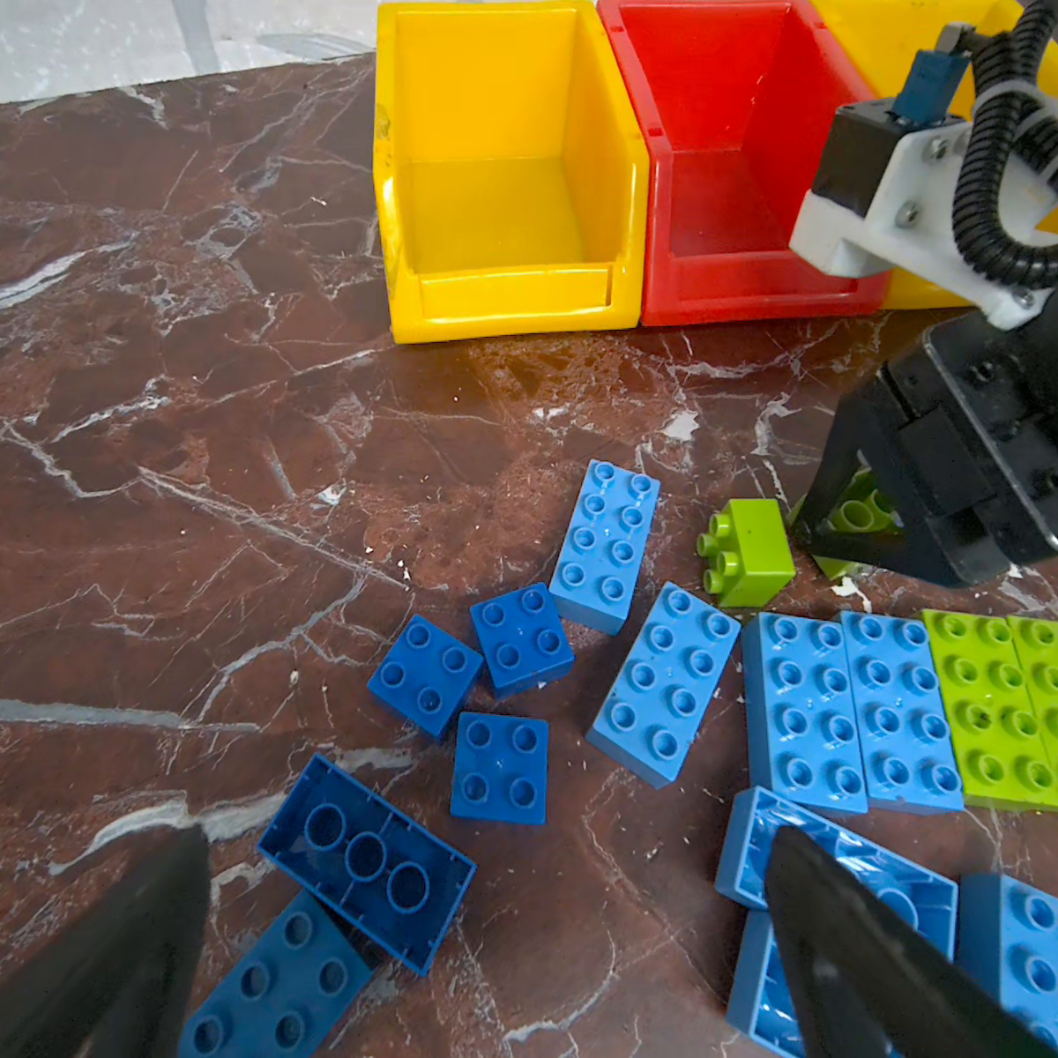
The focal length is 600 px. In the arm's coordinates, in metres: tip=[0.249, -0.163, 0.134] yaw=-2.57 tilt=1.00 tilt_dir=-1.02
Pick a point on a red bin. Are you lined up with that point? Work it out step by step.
Red bin: at (738, 71)
Where the gripper would land if lowered vertically: (471, 887)
Error right in the picture ≈ 0.159 m
Error up in the picture ≈ 0.396 m
Picture right, in the arm's axes = (cos(yaw), sin(yaw)) = (cos(-2.57), sin(-2.57)) = (-0.841, -0.541)
Picture up, in the arm's axes = (-sin(yaw), cos(yaw)) = (0.541, -0.841)
Move = error right · picture right + error up · picture up = 0.159 · (-0.841, -0.541) + 0.396 · (0.541, -0.841) = (0.081, -0.419) m
Target = tip + move = (0.249, -0.163) + (0.081, -0.419) = (0.330, -0.582) m
Distance to move = √(0.081² + (-0.419)²) = 0.427 m
Lined up (within 0.02 m)? 0.427 ≥ 0.02, so no
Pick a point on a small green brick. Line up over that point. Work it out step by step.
Small green brick: at (744, 541)
Where the gripper would land if lowered vertically: (471, 887)
Error right in the picture ≈ 0.106 m
Error up in the picture ≈ 0.109 m
Picture right, in the arm's axes = (cos(yaw), sin(yaw)) = (cos(-2.57), sin(-2.57)) = (-0.841, -0.541)
Picture up, in the arm's axes = (-sin(yaw), cos(yaw)) = (0.541, -0.841)
Move = error right · picture right + error up · picture up = 0.106 · (-0.841, -0.541) + 0.109 · (0.541, -0.841) = (-0.030, -0.149) m
Target = tip + move = (0.249, -0.163) + (-0.030, -0.149) = (0.219, -0.312) m
Distance to move = √((-0.030)² + (-0.149)²) = 0.152 m
Already lined up (within 0.02 m)? 0.152 ≥ 0.02, so no
